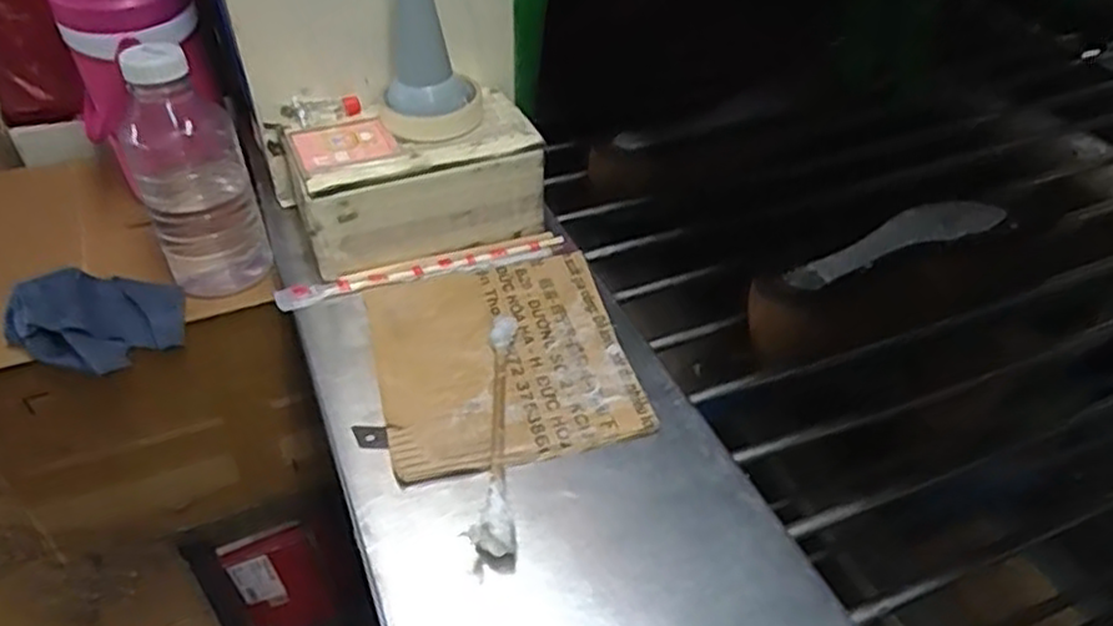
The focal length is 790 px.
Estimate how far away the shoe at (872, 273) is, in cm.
66.9
